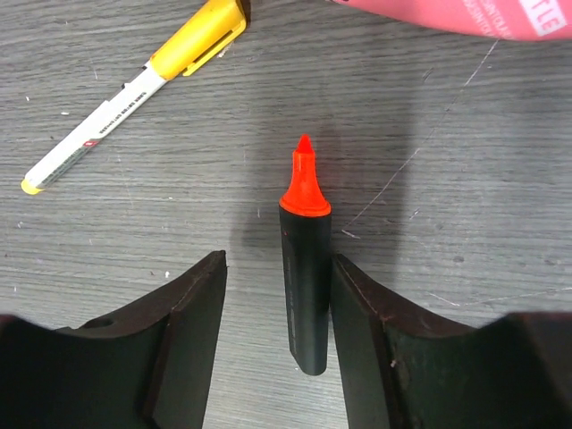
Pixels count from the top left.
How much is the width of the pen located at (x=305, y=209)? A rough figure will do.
2 cm.
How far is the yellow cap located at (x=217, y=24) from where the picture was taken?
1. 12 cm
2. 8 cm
1
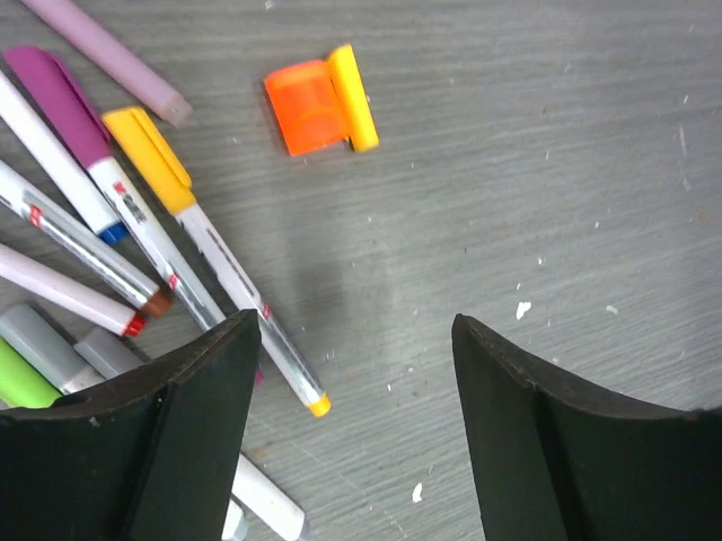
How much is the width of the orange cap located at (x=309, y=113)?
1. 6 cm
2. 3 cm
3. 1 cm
2
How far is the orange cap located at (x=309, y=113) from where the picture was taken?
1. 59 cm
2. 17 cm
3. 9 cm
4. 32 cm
2
